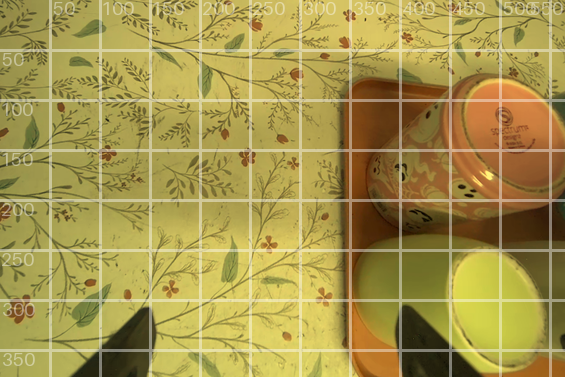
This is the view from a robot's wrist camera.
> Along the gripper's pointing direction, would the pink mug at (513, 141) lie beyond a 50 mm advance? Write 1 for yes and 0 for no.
1
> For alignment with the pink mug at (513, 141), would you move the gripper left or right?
I'd say right.
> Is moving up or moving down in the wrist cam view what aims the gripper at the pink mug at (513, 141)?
Go up to aim at the pink mug at (513, 141).
